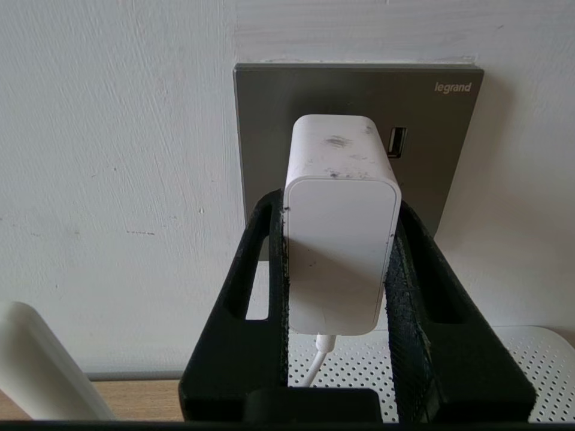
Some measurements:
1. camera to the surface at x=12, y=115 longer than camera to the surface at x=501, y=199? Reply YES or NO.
NO
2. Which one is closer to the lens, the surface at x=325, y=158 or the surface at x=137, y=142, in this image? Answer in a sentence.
It's the surface at x=325, y=158.
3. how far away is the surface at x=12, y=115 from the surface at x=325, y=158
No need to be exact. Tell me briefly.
Approximately 126 mm.
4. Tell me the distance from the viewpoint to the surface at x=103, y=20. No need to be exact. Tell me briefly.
Estimated at 129 mm.
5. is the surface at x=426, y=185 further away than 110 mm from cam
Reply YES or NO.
YES
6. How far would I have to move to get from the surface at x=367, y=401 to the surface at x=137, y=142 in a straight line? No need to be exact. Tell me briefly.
Approximately 133 mm.
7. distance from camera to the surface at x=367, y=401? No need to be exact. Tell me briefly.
Looks like 59 mm.
